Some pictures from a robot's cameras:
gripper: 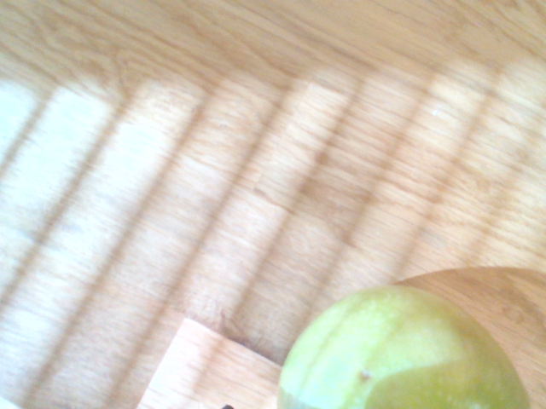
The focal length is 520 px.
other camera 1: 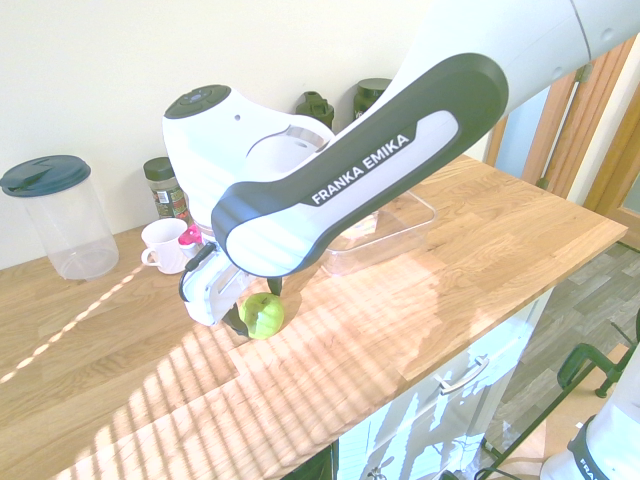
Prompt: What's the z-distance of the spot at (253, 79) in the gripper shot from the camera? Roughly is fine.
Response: 7 inches, roughly.

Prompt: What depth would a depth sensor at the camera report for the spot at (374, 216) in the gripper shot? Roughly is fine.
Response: About 7 inches from the camera.

